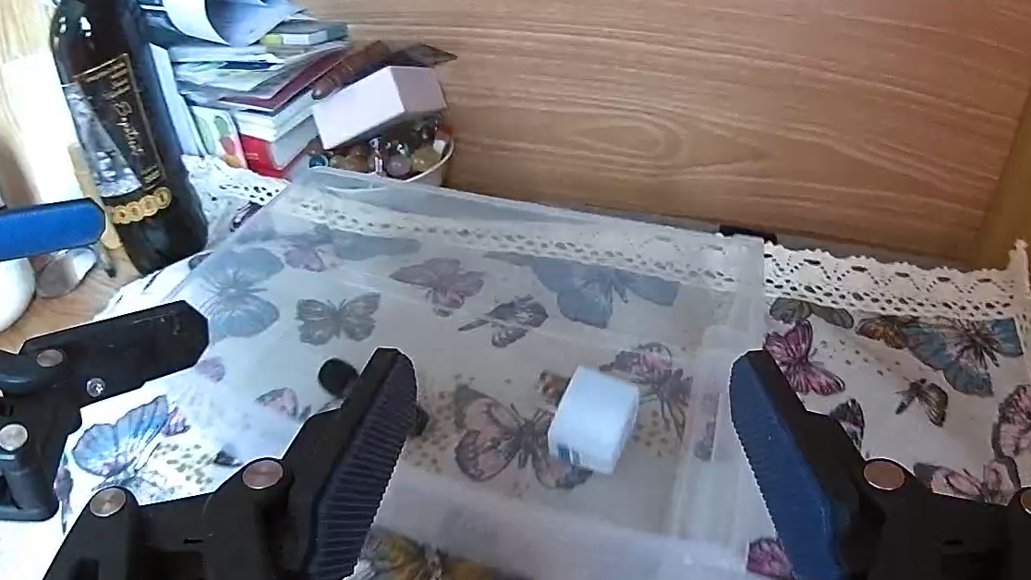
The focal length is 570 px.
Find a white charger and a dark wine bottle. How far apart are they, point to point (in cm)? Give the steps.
White charger: at (592, 423), depth ≈ 22.2 cm
Dark wine bottle: at (100, 48), depth ≈ 25.3 cm
Offset across the image ≈ 35.6 cm
Depth offset = 25.3 − 22.2 = 3.1 cm
Straight-line distance = √(offset across the image² + depth offset²) = √(35.6² + 3.1²) = 35.7 cm
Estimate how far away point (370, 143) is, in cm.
38.4
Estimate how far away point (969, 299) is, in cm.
30.5
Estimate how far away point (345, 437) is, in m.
0.08
